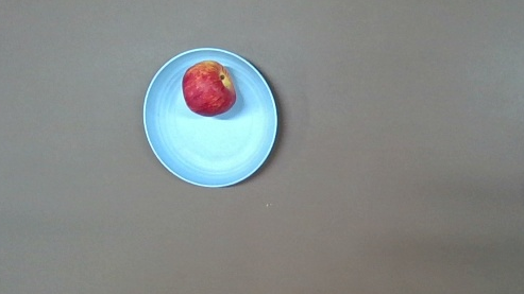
Estimate, in the real 3D scene, the distance from the apple at <209, 88> to the blue plate at <214, 149>. In millimetres, please.
About 130 millimetres
Identify the one closer to the camera: the apple at <209, 88> or the blue plate at <214, 149>.
The apple
Jaw opening for the apple at <209, 88>? In millimetres, please.
About 66 millimetres
